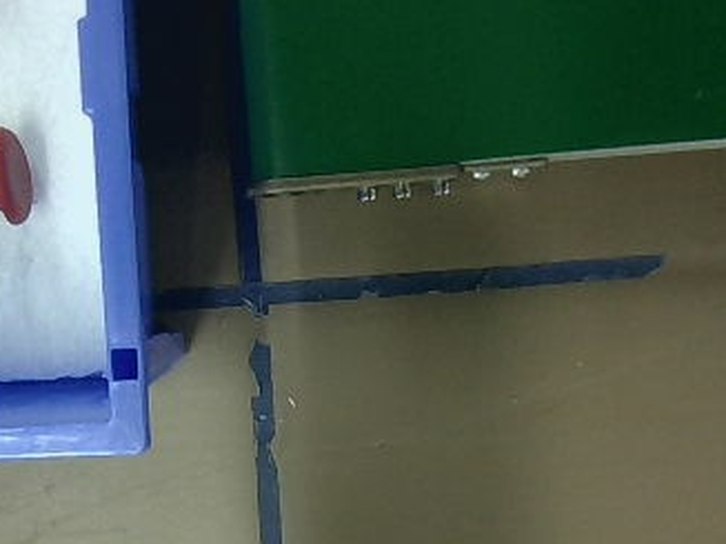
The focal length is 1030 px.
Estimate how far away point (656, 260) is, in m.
0.465
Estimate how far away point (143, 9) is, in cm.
45.9
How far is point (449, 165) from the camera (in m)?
0.395
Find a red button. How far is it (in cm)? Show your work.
Position in the image: (7, 180)
Opposite edges: (0, 127), (11, 222)
Size in pixels = √((11 − 0)² + (222 − 127)²) = 96 px
Actual size ≈ 3.8 cm
Depth = focal length × actual size ÷ size in pixels = 1030 × 3.8 ÷ 96 = 40.8 cm
